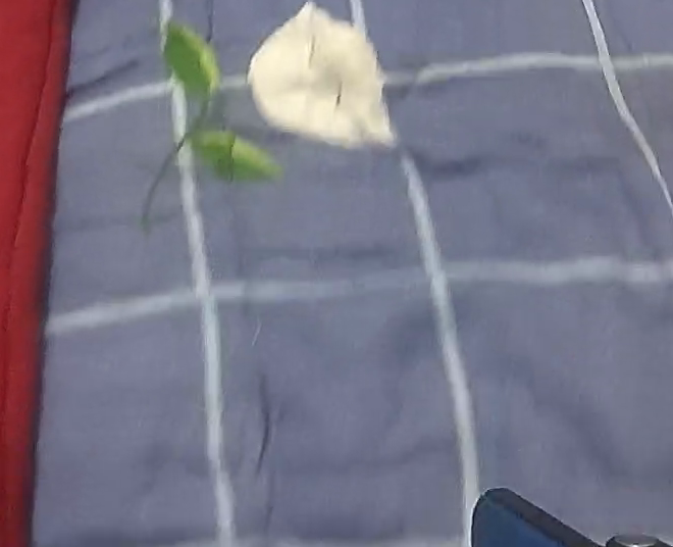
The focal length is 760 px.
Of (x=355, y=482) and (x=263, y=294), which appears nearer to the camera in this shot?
(x=355, y=482)

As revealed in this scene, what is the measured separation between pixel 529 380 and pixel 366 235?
0.186 ft

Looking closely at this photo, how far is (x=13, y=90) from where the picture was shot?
0.229m

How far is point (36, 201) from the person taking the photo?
0.214 meters

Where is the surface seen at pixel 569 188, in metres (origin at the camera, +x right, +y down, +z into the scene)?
(0.062, -0.023, 0.197)

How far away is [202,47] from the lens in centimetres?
23.1

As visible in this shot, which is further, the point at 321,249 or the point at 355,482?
the point at 321,249

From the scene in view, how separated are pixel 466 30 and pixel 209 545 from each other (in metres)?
0.161

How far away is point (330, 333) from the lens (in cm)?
19.4

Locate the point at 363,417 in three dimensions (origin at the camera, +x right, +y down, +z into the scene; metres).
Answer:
(0.007, 0.035, 0.185)

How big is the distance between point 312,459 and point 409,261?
5.6 centimetres

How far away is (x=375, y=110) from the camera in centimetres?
21.4

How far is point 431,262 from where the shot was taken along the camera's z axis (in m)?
0.196

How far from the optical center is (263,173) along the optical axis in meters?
0.213

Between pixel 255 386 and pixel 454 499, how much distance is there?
5.8cm

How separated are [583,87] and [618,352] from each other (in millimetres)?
77

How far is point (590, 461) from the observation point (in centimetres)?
17.1

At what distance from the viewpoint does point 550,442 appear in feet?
0.572

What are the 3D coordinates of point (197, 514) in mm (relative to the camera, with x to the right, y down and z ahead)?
(-34, 61, 183)

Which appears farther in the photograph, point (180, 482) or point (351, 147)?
point (351, 147)
